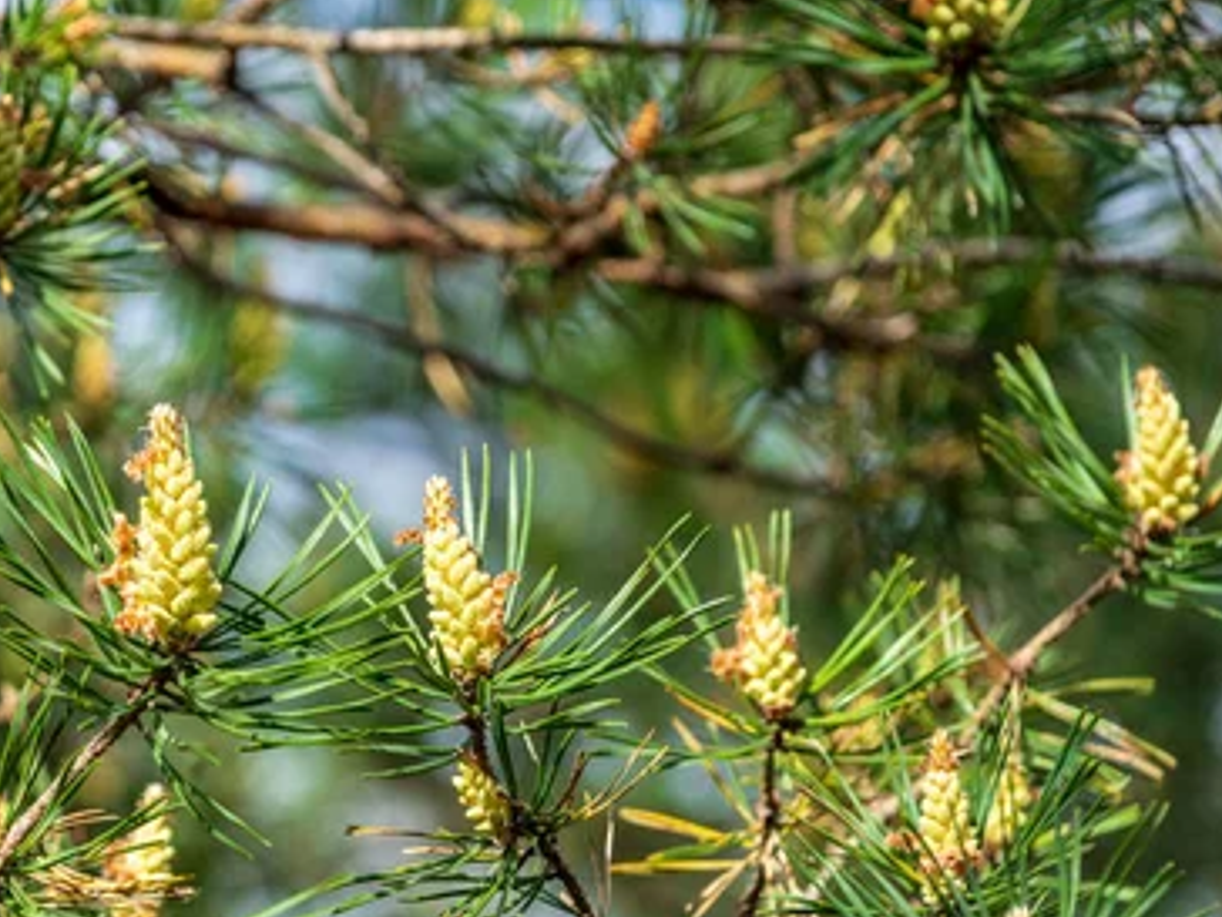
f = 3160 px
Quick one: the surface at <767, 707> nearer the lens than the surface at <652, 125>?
yes
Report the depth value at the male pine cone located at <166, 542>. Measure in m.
about 0.431 meters
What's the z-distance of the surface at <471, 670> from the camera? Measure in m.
about 0.437 meters
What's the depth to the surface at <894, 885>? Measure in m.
about 0.448 meters
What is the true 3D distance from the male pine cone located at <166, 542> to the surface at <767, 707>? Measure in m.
about 0.091 meters
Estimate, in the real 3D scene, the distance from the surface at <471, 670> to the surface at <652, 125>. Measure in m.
about 0.202 meters
